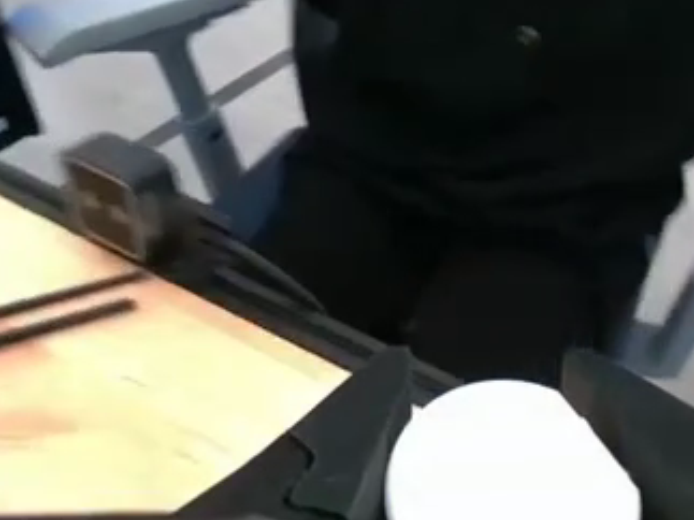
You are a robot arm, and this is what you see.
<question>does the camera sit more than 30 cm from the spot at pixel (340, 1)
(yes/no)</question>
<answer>yes</answer>
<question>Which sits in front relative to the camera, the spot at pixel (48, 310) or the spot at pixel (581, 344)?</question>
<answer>the spot at pixel (48, 310)</answer>
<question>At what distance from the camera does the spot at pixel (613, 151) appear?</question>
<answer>50 cm</answer>
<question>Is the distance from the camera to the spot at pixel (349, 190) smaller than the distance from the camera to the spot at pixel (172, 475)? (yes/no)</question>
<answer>no</answer>
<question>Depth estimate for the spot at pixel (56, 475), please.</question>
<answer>27 cm</answer>
